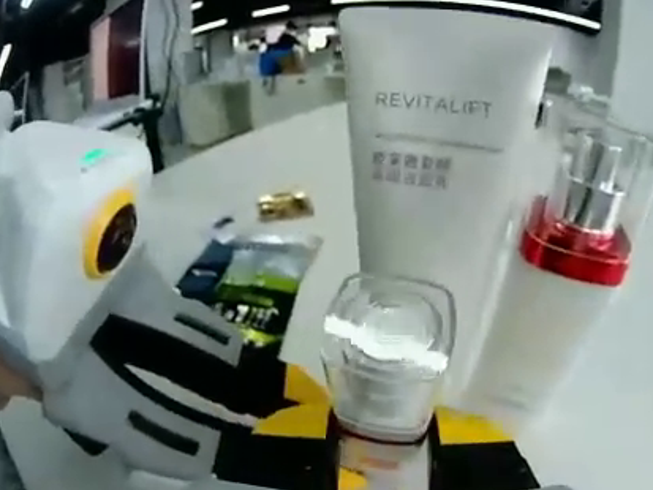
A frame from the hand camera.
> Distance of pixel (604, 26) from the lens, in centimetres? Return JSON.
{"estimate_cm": 165.6}
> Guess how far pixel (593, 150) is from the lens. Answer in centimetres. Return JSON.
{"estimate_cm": 6.7}
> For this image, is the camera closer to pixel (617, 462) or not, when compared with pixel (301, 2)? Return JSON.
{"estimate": true}
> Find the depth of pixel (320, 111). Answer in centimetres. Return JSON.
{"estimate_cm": 95.9}
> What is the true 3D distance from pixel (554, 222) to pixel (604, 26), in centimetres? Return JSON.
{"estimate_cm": 335.8}
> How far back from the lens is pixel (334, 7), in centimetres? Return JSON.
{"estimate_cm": 408.7}
